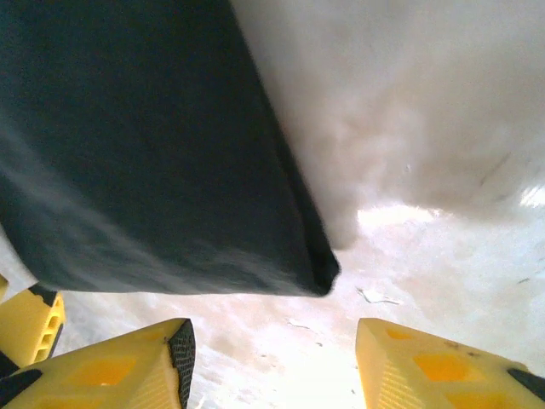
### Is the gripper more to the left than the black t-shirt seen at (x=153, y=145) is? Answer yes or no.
No

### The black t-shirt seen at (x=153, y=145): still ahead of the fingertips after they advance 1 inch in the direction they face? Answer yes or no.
Yes

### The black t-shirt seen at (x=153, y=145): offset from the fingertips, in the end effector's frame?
Left: 0.040 m / up: 0.043 m / forward: 0.039 m

